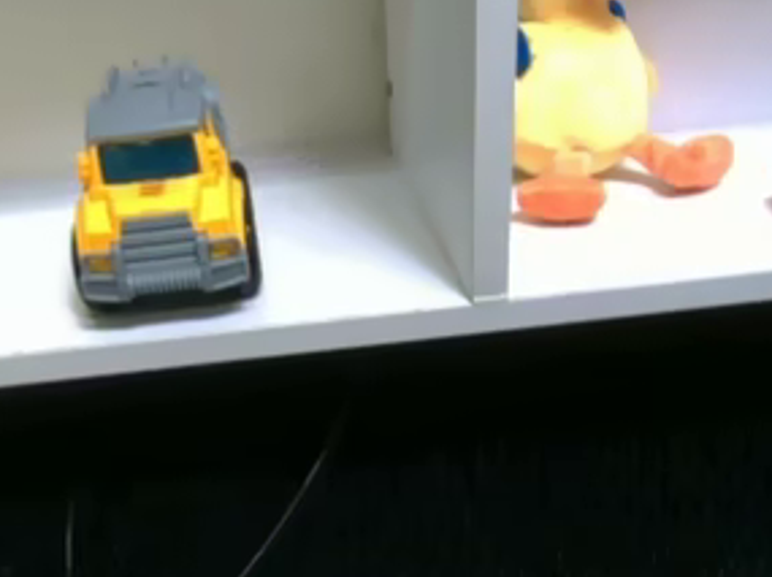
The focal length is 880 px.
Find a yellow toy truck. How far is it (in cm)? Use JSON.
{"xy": [161, 247], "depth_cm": 28.3}
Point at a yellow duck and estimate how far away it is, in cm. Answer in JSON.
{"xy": [583, 69], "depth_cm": 34.1}
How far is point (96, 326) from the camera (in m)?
0.30
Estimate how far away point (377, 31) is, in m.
0.43
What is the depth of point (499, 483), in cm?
36.0
